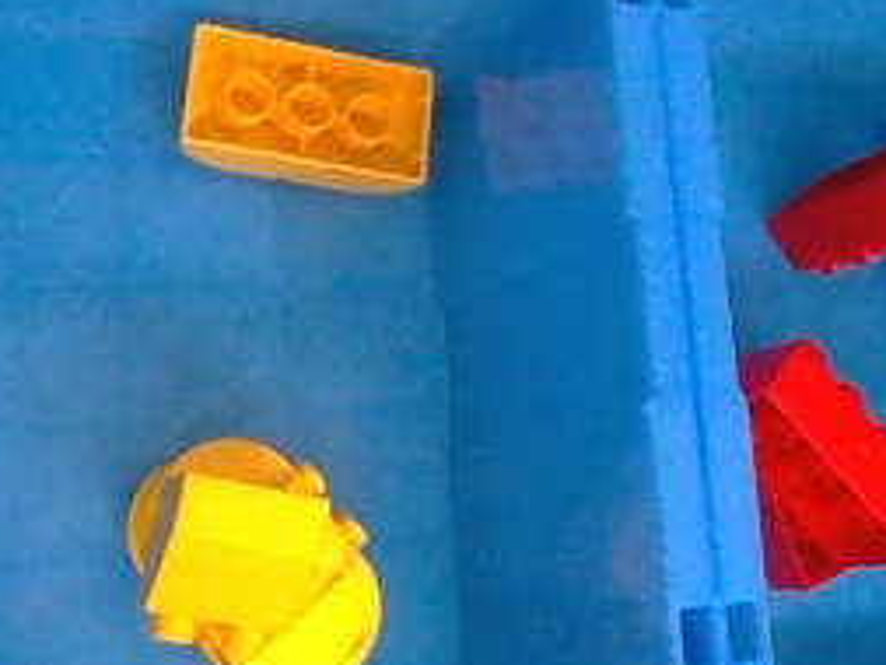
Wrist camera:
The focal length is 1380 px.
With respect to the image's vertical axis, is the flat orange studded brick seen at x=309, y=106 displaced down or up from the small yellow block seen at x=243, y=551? up
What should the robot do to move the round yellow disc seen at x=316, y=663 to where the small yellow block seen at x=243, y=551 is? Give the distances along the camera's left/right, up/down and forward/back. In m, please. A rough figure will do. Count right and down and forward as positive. -0.01, -0.03, -0.03
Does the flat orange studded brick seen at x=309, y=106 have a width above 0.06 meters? No.
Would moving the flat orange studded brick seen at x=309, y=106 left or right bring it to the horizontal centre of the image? right
